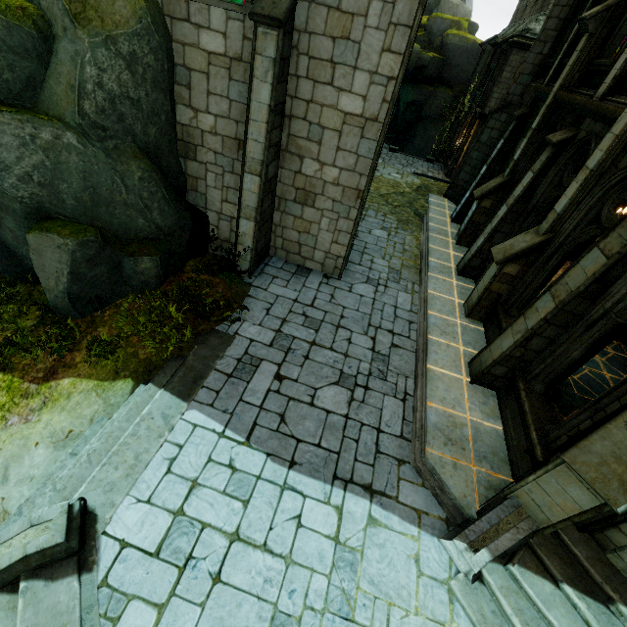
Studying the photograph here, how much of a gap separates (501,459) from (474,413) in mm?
1009

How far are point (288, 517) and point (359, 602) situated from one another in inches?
58.4

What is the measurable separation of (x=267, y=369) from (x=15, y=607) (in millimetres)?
4872

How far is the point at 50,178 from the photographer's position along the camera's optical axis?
613 centimetres

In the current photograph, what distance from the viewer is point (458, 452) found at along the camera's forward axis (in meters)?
6.24

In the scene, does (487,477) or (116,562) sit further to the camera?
(487,477)

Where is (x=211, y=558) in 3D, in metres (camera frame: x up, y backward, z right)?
(-3.58, -4.57, -1.49)

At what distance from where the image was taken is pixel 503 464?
621 cm

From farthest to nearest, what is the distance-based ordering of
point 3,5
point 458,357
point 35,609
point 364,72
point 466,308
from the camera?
1. point 466,308
2. point 458,357
3. point 364,72
4. point 3,5
5. point 35,609

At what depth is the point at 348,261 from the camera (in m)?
11.3

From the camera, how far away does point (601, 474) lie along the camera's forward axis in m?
3.98

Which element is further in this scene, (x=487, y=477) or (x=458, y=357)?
(x=458, y=357)

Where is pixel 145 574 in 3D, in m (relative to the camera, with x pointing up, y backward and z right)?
(-3.60, -4.33, -2.32)

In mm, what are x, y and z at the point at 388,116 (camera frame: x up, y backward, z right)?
(4523, -7184, 1717)

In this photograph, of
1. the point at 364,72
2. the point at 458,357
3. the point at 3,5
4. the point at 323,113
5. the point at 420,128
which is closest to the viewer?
the point at 3,5

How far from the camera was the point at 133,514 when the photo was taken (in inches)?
188

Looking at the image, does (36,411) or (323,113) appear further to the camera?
(323,113)

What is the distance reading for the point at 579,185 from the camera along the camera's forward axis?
22.7 ft

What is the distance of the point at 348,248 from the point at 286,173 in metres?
2.75

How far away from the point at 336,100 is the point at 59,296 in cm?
758

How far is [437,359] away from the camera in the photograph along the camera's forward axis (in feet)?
26.4

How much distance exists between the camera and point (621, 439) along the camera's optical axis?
3.96 metres

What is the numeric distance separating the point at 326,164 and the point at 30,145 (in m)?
6.19
